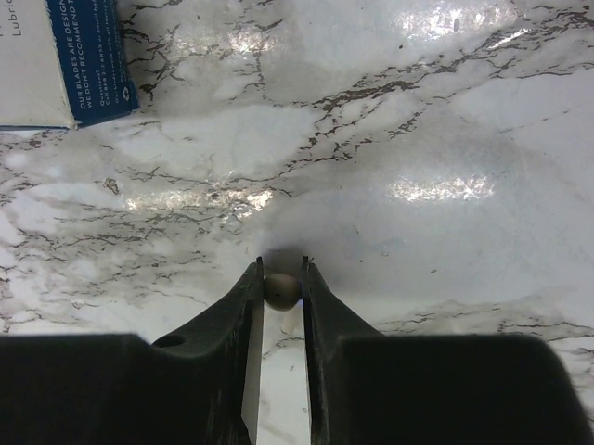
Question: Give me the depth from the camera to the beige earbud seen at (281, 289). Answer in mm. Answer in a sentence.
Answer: In camera coordinates, the beige earbud seen at (281, 289) has a depth of 150 mm.

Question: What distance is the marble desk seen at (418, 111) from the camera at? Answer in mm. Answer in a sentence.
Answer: From where the picture was taken, the marble desk seen at (418, 111) is about 122 mm away.

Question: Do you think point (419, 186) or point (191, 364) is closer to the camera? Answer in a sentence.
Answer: Of point (419, 186) and point (191, 364), the lower depth value goes to point (191, 364).

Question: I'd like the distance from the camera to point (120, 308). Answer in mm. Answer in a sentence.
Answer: The camera sees point (120, 308) at a depth of 173 mm.

